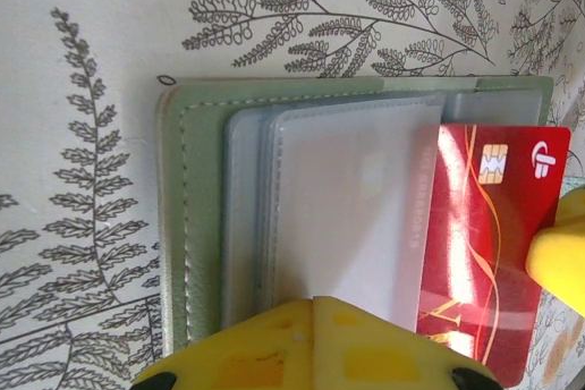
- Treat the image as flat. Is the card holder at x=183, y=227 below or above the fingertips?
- above
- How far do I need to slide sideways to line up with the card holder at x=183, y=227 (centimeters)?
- 2.2cm to the left
